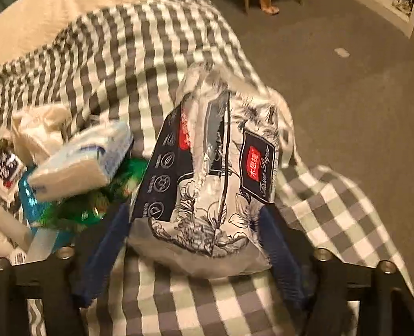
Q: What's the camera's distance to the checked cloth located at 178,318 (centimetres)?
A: 9.6 centimetres
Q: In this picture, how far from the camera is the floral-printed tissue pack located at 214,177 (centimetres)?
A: 10.1 centimetres
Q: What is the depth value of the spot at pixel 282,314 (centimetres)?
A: 9.1 centimetres
